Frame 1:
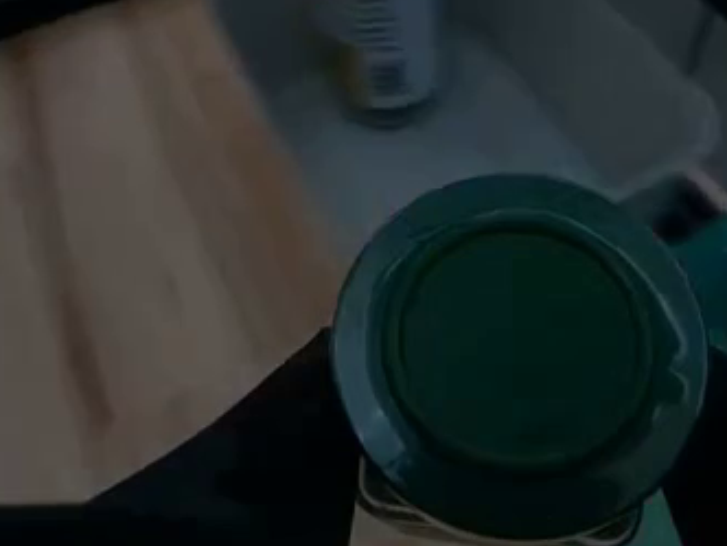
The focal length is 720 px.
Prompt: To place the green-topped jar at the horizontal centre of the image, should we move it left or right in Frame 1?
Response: left

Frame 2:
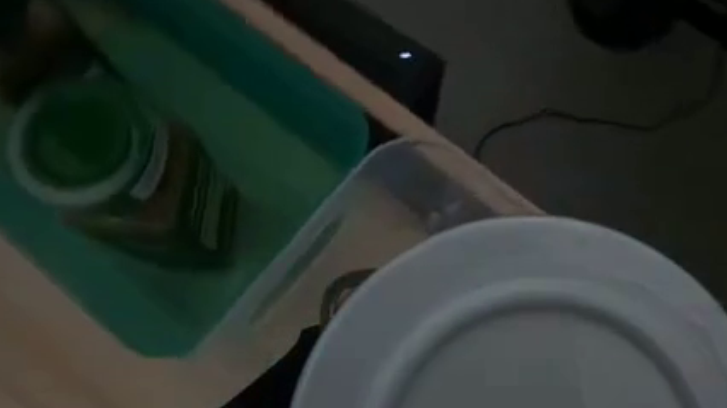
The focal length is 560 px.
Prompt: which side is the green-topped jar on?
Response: left

